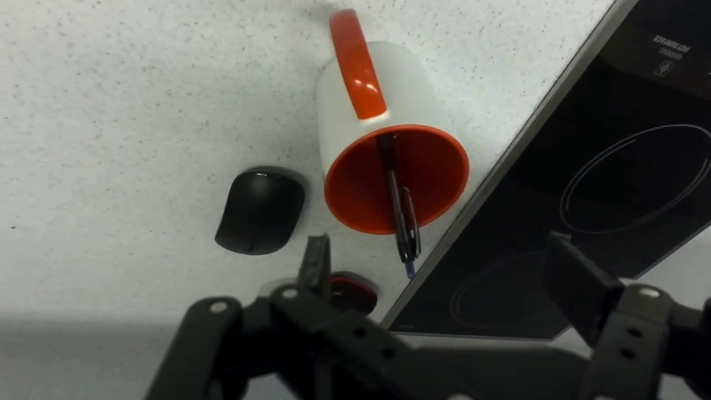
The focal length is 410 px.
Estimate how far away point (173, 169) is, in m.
0.33
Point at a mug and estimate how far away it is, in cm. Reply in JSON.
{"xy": [405, 83], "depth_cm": 23.0}
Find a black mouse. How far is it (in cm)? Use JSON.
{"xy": [261, 211], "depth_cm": 34.2}
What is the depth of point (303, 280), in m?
0.13
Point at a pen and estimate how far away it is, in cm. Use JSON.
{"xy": [396, 206], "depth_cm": 25.3}
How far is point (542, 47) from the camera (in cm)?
28.6
